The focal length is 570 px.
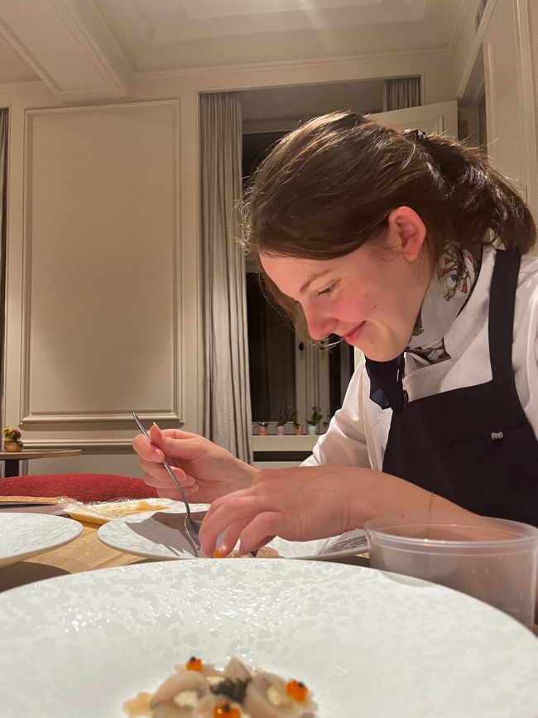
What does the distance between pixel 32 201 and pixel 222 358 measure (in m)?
1.76

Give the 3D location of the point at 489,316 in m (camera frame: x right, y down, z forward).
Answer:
(0.33, -0.06, 0.85)

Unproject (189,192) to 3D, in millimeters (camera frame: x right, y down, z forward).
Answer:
(-544, -1134, 3859)

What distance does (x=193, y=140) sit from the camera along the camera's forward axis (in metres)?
3.87

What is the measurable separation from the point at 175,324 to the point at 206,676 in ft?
11.6

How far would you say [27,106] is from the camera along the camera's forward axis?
403cm

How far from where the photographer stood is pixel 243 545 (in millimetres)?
559

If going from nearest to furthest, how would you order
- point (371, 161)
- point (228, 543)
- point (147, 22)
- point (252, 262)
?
point (228, 543)
point (371, 161)
point (147, 22)
point (252, 262)

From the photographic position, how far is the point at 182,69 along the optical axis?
387cm

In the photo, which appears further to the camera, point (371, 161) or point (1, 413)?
point (1, 413)

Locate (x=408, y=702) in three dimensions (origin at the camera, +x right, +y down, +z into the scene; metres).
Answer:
(0.07, 0.18, 0.30)

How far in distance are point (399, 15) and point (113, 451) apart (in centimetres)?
334

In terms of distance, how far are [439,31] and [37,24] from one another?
7.88 feet

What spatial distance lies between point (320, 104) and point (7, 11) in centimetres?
210

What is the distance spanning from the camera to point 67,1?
298cm

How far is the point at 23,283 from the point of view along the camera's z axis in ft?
13.0

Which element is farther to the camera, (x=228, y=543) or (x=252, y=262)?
(x=252, y=262)

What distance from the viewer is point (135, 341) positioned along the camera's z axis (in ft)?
12.7

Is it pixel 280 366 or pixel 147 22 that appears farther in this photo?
pixel 280 366

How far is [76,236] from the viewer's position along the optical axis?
3959 mm

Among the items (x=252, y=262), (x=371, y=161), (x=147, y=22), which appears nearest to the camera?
(x=371, y=161)

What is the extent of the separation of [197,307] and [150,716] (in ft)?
11.6

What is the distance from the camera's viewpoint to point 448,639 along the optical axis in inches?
13.5
